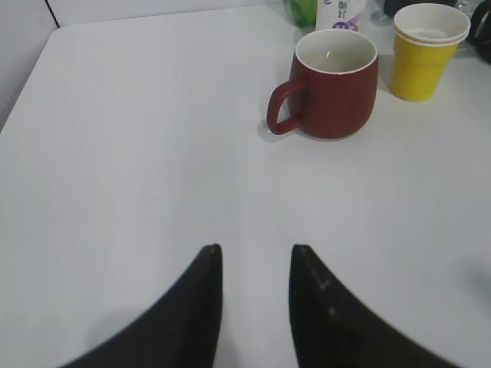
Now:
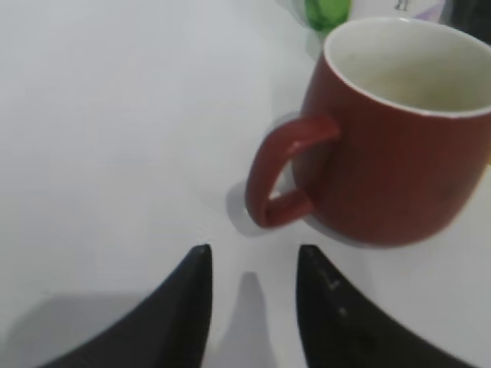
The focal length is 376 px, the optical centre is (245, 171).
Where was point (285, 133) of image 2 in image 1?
[282, 89]
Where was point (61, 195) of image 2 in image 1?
[177, 134]
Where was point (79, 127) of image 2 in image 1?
[173, 102]
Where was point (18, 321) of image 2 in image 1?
[177, 181]
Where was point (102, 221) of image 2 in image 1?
[200, 143]
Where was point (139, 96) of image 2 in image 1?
[199, 82]
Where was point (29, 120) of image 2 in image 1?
[145, 101]
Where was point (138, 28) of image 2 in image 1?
[187, 39]
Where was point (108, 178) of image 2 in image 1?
[196, 124]
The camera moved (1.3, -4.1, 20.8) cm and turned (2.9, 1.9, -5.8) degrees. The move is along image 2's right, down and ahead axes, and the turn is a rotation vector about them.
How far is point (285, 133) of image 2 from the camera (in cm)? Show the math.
Match in image 1: (282, 89)
Lens distortion: small
Corrected for the turn = (282, 89) rotated by (-2.9, -1.9, 5.8) degrees = (276, 112)
Parallax in y = 112 - 133 = -21 px
Pixels from centre = 112 - 171 = -59 px
Depth = (focal length * move down - pixels from centre * move ahead) / parallax = (376 * (-4.1) - (-59) * 20.8) / (-21) = (-1541.6 - (-1227.2)) / (-21) = -314.4 / (-21) = 15.0 cm
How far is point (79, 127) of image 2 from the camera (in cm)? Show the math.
Match in image 1: (173, 102)
Lens distortion: small
Corrected for the turn = (173, 102) rotated by (-2.9, -1.9, 5.8) degrees = (167, 114)
Parallax in x = 167 - 79 = 88 px
Pixels from centre = 167 - 245 = -78 px
Depth = (focal length * move right - pixels from centre * move ahead) / parallax = (376 * 1.3 - (-78) * 20.8) / 88 = (488.8 - (-1622.4)) / 88 = 2111.2 / 88 = 24.0 cm
